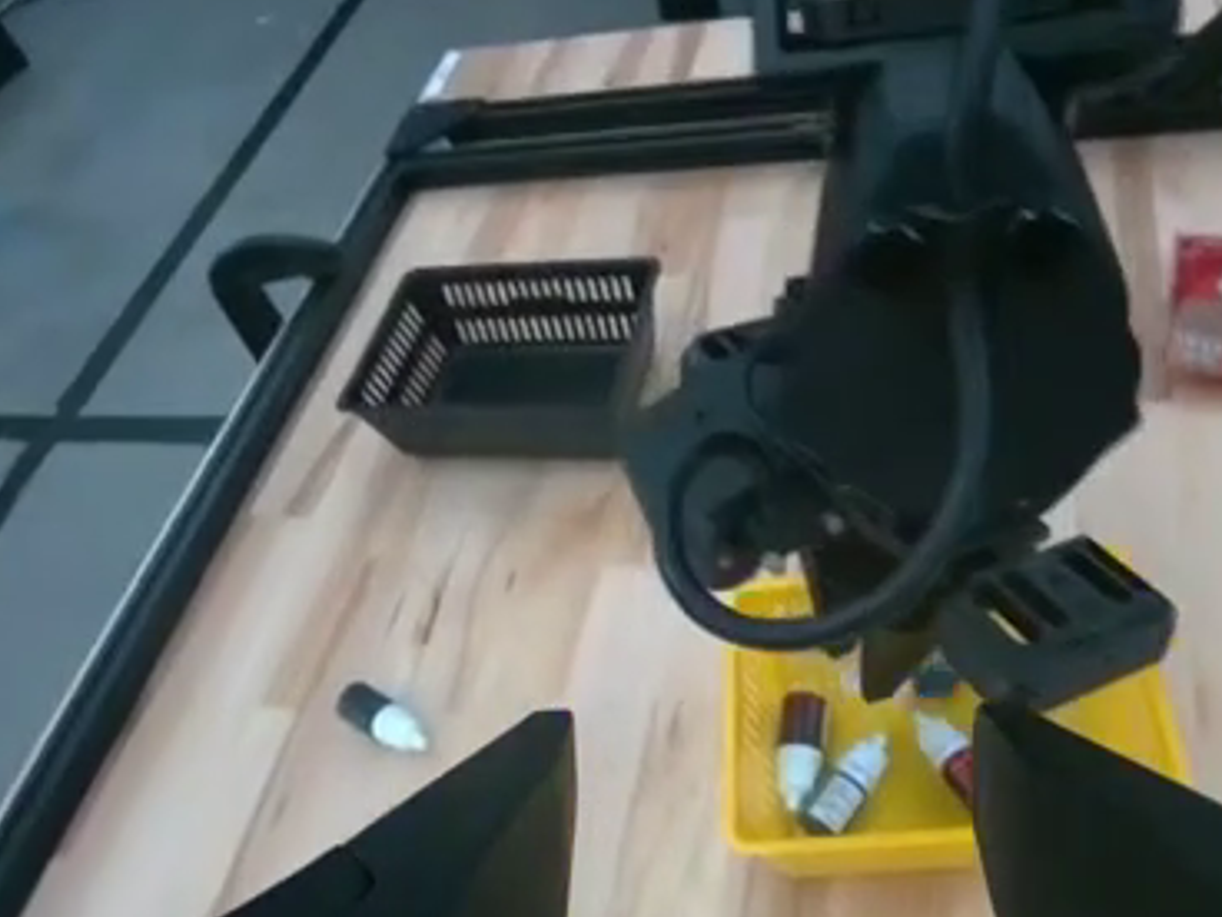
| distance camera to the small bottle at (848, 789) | 41.4 centimetres |
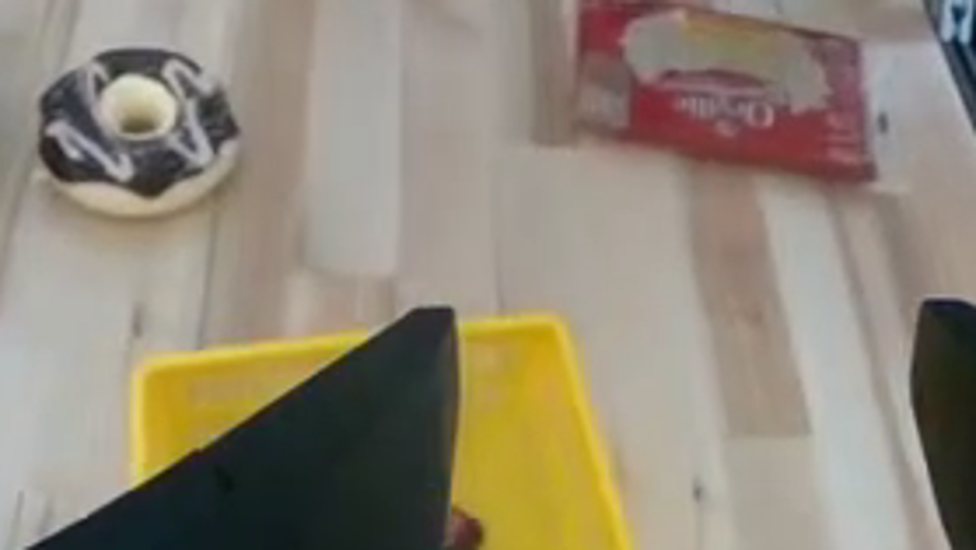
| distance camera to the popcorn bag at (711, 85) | 59.4 centimetres |
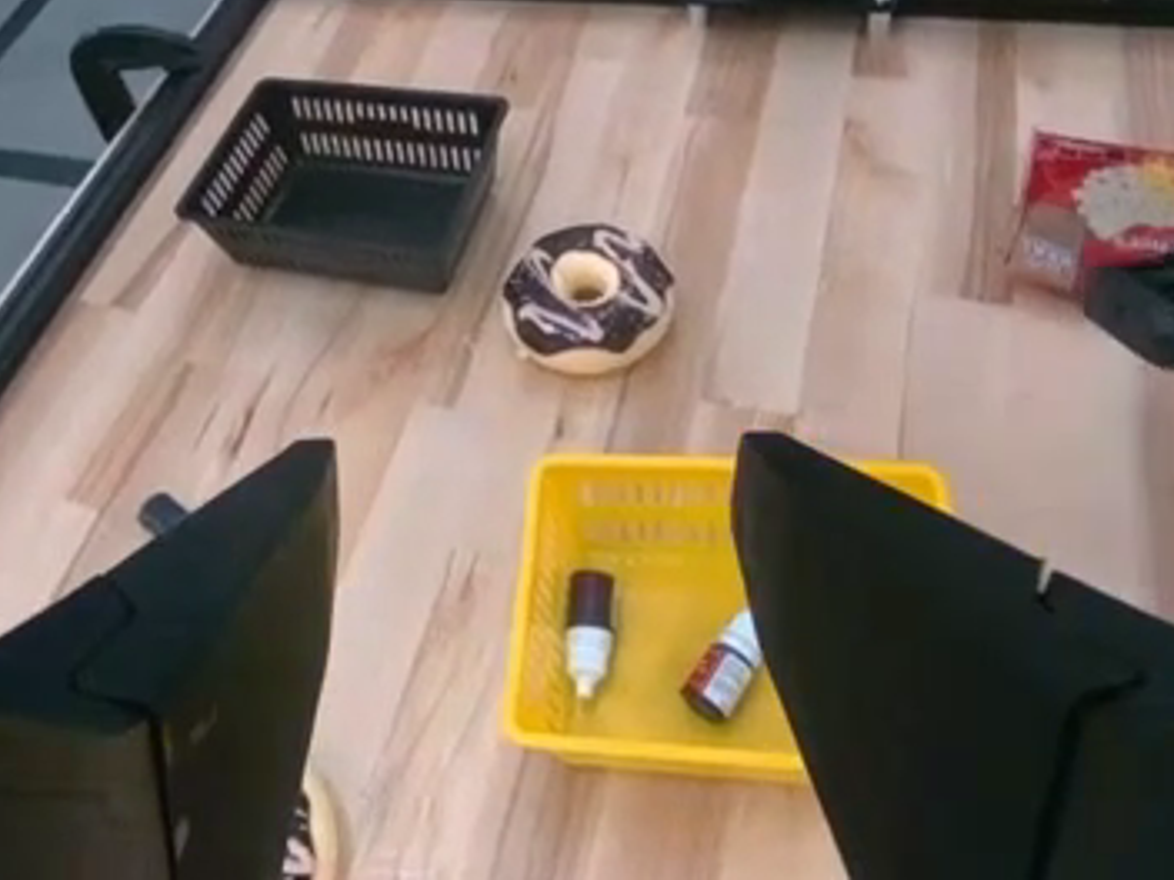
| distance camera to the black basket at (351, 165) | 64.5 centimetres |
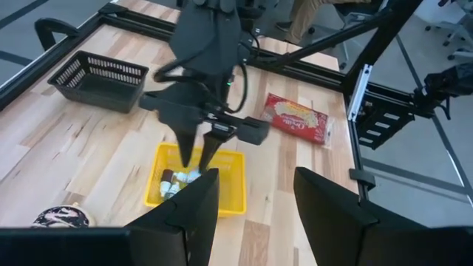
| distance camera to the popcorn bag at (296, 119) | 58.2 centimetres |
